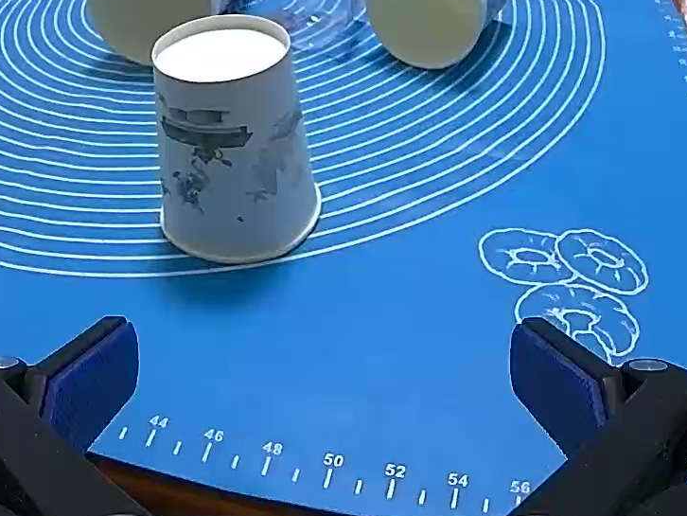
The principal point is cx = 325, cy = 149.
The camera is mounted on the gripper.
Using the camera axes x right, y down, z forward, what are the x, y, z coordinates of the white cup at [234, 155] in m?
(-0.034, -0.005, 0.249)

